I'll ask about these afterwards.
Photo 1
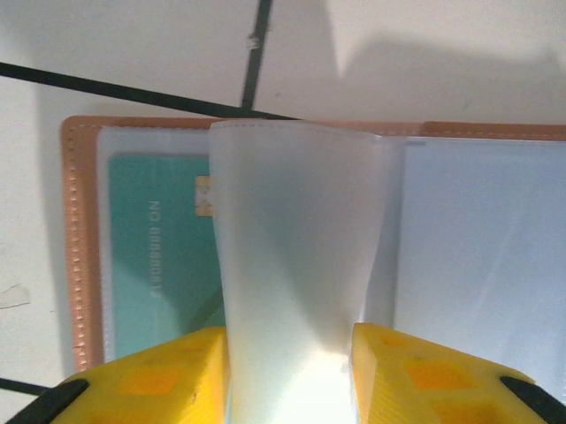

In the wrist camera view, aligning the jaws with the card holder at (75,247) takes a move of 6.4 cm to the left and 1.7 cm up.
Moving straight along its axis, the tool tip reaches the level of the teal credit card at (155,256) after 1.4 cm.
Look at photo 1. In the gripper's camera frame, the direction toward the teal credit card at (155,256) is up.
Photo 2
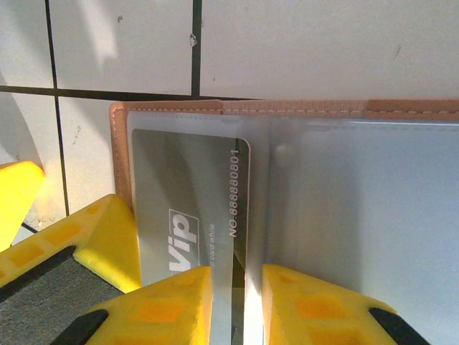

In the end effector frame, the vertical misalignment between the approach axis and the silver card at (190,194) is 2.3 cm up.
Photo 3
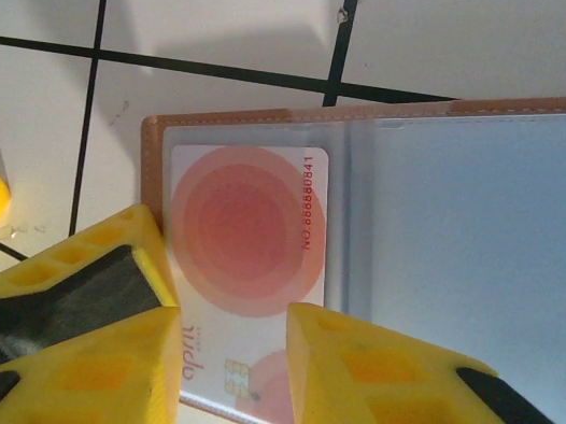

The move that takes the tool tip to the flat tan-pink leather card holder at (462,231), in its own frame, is 5.7 cm to the right, 1.2 cm up and 2.0 cm forward.
